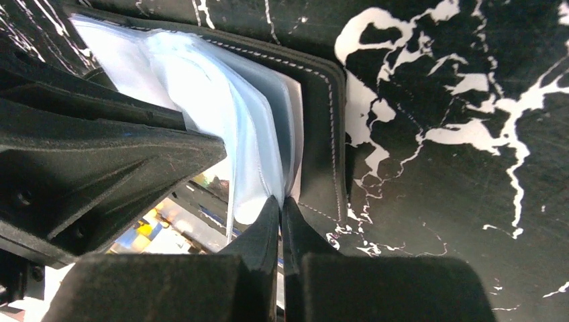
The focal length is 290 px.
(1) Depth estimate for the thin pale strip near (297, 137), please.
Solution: 11.3 cm
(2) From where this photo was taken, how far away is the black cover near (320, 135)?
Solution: 11.2 cm
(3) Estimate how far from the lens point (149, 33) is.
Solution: 12.1 cm
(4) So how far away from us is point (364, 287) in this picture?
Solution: 3.1 cm
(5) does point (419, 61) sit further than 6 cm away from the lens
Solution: Yes
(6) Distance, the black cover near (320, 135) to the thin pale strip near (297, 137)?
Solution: 0.9 cm
